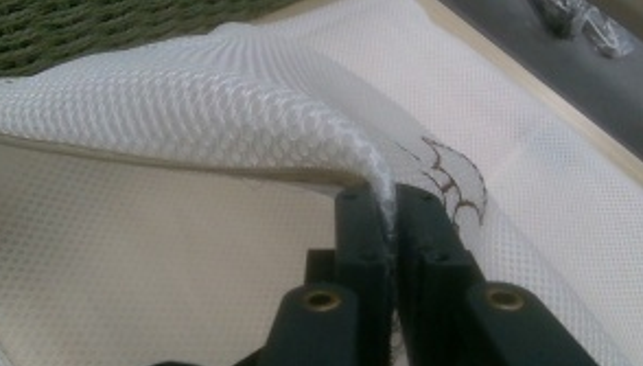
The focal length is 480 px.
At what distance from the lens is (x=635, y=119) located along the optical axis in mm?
1717

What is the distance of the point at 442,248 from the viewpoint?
0.08 m

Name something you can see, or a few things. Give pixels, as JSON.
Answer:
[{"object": "mesh", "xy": [149, 101]}]

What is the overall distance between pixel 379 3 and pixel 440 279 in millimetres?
402

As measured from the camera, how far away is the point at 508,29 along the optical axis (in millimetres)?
1843

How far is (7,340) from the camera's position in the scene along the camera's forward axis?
0.20 metres

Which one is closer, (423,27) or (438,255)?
(438,255)

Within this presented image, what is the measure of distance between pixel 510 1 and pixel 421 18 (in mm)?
1809

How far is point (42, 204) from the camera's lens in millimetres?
231

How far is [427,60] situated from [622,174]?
7.12 inches

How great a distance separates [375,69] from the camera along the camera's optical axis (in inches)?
14.89

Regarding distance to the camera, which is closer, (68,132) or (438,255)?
(438,255)

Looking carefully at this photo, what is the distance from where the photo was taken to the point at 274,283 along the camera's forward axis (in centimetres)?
24.2

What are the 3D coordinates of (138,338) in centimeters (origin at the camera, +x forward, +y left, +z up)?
(21.1, 8.0, -6.9)

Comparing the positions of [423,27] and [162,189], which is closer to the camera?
[162,189]

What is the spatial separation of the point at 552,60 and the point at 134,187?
1.90 metres

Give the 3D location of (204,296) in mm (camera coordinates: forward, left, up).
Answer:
(230, 56, -55)

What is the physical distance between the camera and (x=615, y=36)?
191.6 centimetres
